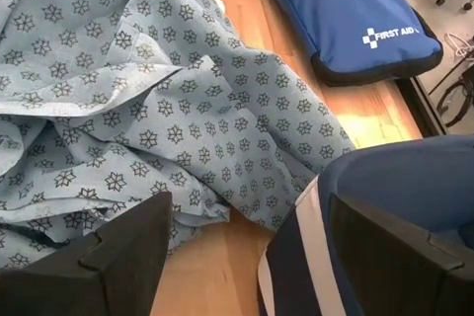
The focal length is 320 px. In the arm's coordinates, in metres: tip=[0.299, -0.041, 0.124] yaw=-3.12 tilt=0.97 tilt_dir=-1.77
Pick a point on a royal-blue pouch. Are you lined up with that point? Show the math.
Royal-blue pouch: at (357, 24)
Where the gripper would land if lowered vertically: (180, 282)
Error right in the picture ~ 0.165 m
Error up in the picture ~ 0.268 m
Picture right, in the arm's axes = (cos(yaw), sin(yaw)) = (cos(-3.12), sin(-3.12)) = (-1.000, -0.022)
Picture up, in the arm's axes = (-sin(yaw), cos(yaw)) = (0.022, -1.000)
Move = error right * picture right + error up * picture up = 0.165 * (-1.000, -0.022) + 0.268 * (0.022, -1.000) = (-0.159, -0.272) m
Target = tip + move = (0.299, -0.041) + (-0.159, -0.272) = (0.140, -0.313) m
Distance to move = sqrt((-0.159)**2 + (-0.272)**2) = 0.315 m
Lined up (within 0.02 m)? 0.315 >= 0.02, so no
